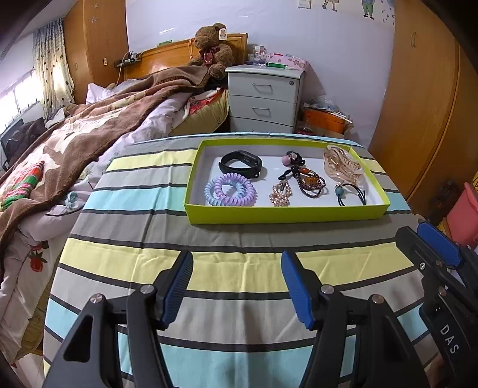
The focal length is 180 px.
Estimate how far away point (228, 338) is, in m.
0.133
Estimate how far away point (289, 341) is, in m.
0.128
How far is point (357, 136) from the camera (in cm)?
115.1
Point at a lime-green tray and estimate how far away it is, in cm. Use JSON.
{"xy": [284, 215], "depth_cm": 20.2}
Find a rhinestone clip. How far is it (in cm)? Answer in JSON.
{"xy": [280, 194], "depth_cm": 24.5}
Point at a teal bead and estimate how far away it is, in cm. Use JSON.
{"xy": [339, 191], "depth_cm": 23.8}
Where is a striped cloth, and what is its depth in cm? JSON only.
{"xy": [239, 268], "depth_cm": 18.1}
